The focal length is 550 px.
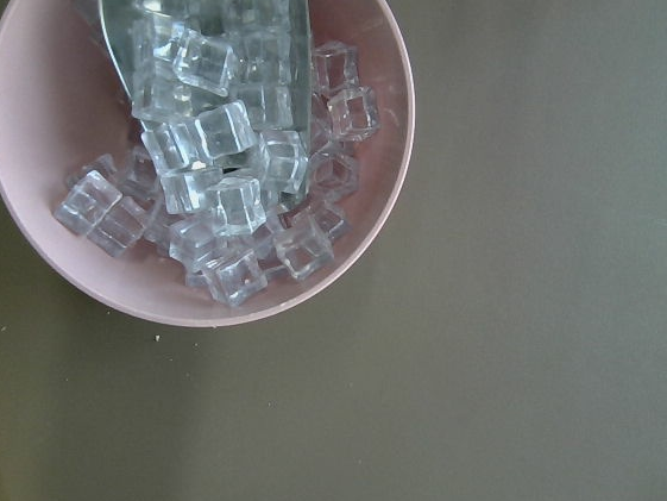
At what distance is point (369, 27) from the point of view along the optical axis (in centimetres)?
27.3

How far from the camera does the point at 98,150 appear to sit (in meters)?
0.319

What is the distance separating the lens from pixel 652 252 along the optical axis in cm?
36.7

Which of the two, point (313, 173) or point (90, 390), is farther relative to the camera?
point (90, 390)

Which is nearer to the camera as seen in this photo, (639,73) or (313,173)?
(313,173)

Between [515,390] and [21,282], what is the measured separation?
330 mm

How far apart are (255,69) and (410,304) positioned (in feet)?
0.590

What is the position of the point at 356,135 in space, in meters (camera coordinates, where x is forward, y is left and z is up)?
(0.303, -0.012, 0.064)

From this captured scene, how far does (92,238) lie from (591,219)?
1.002 ft

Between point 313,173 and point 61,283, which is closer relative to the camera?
point 313,173

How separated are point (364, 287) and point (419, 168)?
0.278 feet

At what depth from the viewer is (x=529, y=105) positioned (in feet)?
1.173

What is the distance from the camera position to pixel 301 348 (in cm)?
35.9

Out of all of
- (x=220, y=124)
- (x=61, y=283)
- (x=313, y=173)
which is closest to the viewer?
(x=220, y=124)

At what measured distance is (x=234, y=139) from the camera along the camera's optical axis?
254 millimetres

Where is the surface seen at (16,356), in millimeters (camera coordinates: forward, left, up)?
(351, 206, -69)

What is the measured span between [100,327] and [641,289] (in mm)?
355

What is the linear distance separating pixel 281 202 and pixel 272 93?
0.176ft

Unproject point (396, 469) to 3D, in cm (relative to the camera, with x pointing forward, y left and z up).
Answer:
(36.7, -4.2, -14.5)

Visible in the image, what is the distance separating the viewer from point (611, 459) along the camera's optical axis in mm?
373

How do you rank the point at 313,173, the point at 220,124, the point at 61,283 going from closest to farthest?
the point at 220,124 < the point at 313,173 < the point at 61,283

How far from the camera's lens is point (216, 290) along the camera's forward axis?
0.280 m

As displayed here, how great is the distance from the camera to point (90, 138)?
1.033 feet
